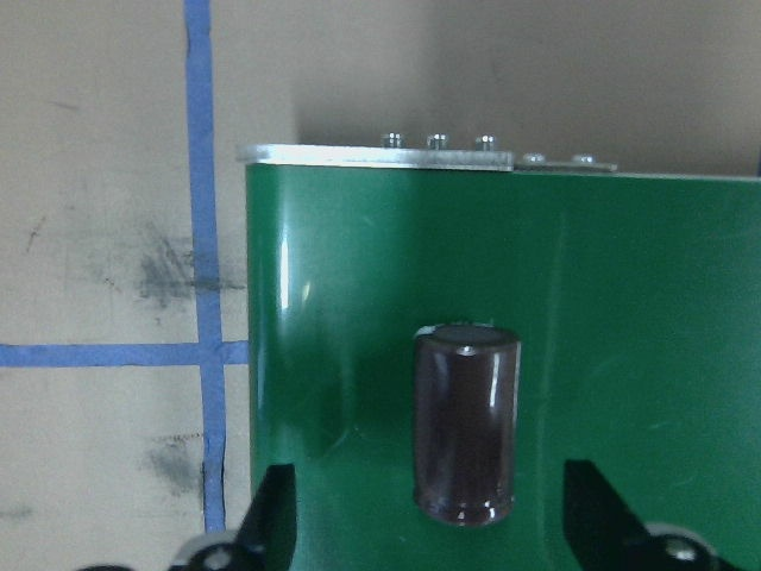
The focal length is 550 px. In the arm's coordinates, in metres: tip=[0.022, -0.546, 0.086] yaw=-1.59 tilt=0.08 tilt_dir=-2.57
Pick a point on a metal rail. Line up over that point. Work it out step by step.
Metal rail: at (391, 154)
Going straight down, the gripper lands at: (421, 465)
Offset right in the picture ≈ -0.008 m
Offset up in the picture ≈ 0.095 m
Picture right, in the arm's axes = (cos(yaw), sin(yaw)) = (cos(-1.59), sin(-1.59)) = (-0.019, -1.000)
Picture up, in the arm's axes = (-sin(yaw), cos(yaw)) = (1.000, -0.019)
Move = offset right × picture right + offset up × picture up = -0.008 × (-0.019, -1.000) + 0.095 × (1.000, -0.019) = (0.095, 0.006) m
New position = tip + move = (0.022, -0.546) + (0.095, 0.006) = (0.117, -0.540) m
Length of the move = √(0.095² + 0.006²) = 0.095 m
Lined up before the move (within 0.02 m)? 0.095 ≥ 0.02, so no
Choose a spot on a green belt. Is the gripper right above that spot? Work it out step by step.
Green belt: at (641, 309)
Going straight down, the gripper lands at: (421, 465)
Offset right in the picture ≈ 0.072 m
Offset up in the picture ≈ 0.045 m
Picture right, in the arm's axes = (cos(yaw), sin(yaw)) = (cos(-1.59), sin(-1.59)) = (-0.019, -1.000)
Picture up, in the arm's axes = (-sin(yaw), cos(yaw)) = (1.000, -0.019)
Move = offset right × picture right + offset up × picture up = 0.072 × (-0.019, -1.000) + 0.045 × (1.000, -0.019) = (0.044, -0.073) m
New position = tip + move = (0.022, -0.546) + (0.044, -0.073) = (0.066, -0.619) m
Length of the move = √(0.044² + (-0.073)²) = 0.085 m
Lined up (within 0.02 m)? 0.085 ≥ 0.02, so no
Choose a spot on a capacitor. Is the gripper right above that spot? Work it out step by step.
Capacitor: at (466, 425)
Going straight down, the gripper lands at: (421, 465)
Offset right in the picture ≈ 0.013 m
Offset up in the picture ≈ 0.015 m
Picture right, in the arm's axes = (cos(yaw), sin(yaw)) = (cos(-1.59), sin(-1.59)) = (-0.019, -1.000)
Picture up, in the arm's axes = (-sin(yaw), cos(yaw)) = (1.000, -0.019)
Move = offset right × picture right + offset up × picture up = 0.013 × (-0.019, -1.000) + 0.015 × (1.000, -0.019) = (0.015, -0.013) m
New position = tip + move = (0.022, -0.546) + (0.015, -0.013) = (0.037, -0.559) m
Length of the move = √(0.015² + (-0.013)²) = 0.01985 m
Lined up (within 0.02 m)? 0.01985 < 0.02, so yes
